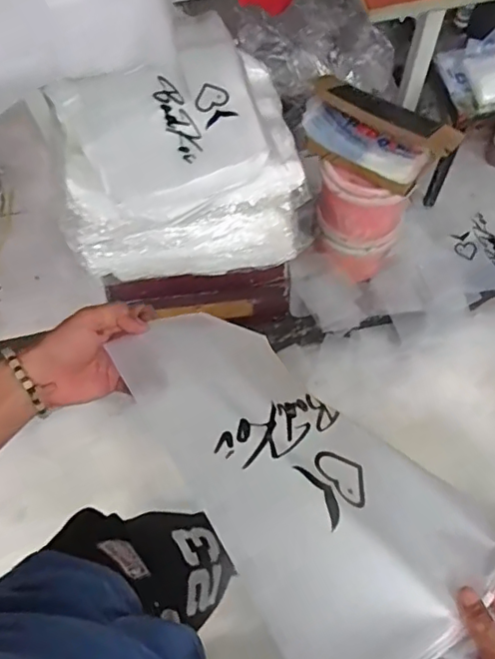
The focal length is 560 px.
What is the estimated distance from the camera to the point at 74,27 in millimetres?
729

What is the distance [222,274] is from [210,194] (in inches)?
9.48

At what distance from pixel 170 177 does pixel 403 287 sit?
2.349ft

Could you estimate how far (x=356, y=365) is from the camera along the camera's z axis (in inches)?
55.76

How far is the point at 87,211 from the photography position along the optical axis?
1.01m

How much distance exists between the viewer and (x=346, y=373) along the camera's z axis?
141.7 cm

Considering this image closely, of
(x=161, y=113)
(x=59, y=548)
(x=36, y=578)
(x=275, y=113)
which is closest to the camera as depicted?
(x=36, y=578)

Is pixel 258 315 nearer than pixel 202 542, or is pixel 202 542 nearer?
pixel 202 542

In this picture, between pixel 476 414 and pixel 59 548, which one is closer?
pixel 59 548

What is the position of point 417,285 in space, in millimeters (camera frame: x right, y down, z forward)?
(442, -116, 1428)

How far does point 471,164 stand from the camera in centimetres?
153.3

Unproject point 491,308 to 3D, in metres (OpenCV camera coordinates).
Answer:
(0.640, -0.057, 1.440)

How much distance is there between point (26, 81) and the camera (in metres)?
0.70

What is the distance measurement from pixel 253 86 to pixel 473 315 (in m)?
0.80

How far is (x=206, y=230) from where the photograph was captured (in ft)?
3.56

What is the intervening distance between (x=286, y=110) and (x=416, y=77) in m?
0.30

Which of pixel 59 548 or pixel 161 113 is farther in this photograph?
pixel 161 113

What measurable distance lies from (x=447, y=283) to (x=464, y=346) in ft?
0.56

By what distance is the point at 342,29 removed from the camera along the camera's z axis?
4.792 ft

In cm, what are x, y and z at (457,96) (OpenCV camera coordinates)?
(45.9, -50.9, 117.9)

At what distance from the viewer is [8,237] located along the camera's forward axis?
1546 mm

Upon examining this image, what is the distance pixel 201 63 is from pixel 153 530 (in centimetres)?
78.1

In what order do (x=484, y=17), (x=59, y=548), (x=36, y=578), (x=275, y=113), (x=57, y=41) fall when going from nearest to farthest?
(x=36, y=578), (x=59, y=548), (x=57, y=41), (x=275, y=113), (x=484, y=17)
